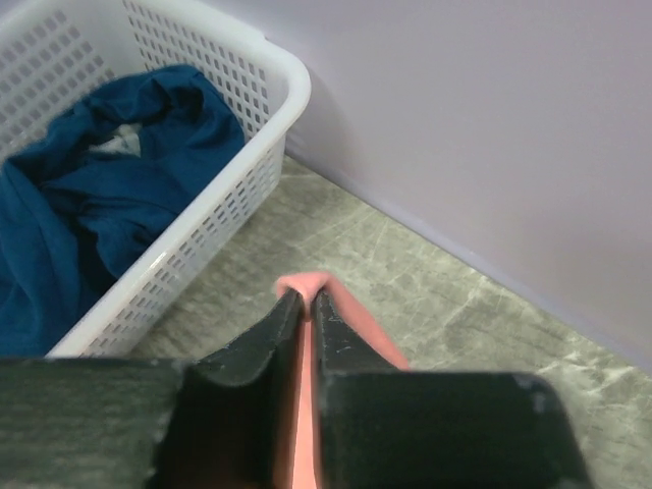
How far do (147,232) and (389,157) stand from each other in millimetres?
174

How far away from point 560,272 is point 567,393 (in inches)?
3.22

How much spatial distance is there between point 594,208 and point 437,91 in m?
0.095

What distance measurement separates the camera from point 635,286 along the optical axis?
0.211 meters

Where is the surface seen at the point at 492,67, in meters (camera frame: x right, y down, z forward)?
(0.072, -0.077, 0.169)

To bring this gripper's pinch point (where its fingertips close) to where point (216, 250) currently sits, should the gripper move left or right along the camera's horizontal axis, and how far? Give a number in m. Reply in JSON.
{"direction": "left", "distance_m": 0.077}

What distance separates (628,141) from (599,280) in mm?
102

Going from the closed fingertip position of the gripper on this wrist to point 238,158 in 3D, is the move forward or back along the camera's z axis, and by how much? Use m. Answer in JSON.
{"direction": "forward", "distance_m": 0.078}

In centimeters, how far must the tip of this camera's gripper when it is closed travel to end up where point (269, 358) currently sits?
6.8

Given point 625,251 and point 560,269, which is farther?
point 560,269

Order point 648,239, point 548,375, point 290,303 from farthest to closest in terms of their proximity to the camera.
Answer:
1. point 548,375
2. point 648,239
3. point 290,303

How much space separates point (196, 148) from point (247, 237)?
3.43 inches

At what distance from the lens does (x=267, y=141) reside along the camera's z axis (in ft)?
0.761

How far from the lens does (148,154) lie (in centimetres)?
33.4

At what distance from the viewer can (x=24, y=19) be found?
31.4 cm

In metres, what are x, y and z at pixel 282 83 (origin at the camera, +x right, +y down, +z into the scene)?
(-0.027, -0.107, 0.260)

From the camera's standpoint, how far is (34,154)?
0.809 feet

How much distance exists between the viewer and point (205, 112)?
32.2 centimetres

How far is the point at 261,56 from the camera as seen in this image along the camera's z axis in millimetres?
263

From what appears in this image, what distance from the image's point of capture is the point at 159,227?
27.9cm

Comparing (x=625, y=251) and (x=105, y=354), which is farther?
(x=105, y=354)

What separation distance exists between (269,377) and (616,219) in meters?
0.192

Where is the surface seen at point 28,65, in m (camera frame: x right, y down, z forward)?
(-0.245, -0.150, 0.326)

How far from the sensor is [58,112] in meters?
0.355

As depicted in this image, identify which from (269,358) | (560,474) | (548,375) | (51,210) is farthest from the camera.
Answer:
(548,375)

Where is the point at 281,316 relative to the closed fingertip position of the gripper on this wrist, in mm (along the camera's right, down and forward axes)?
(-6, 1, -40)

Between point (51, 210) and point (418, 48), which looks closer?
point (418, 48)
